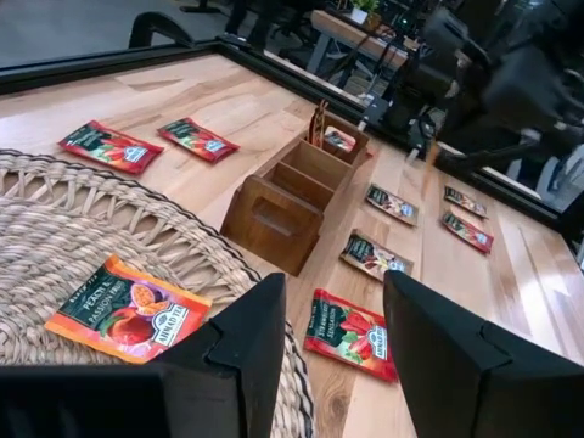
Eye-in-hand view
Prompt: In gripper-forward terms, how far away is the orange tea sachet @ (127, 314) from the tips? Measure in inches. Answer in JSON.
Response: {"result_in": 4.1}

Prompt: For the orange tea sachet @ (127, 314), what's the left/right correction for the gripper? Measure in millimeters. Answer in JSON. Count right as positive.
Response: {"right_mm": -114}

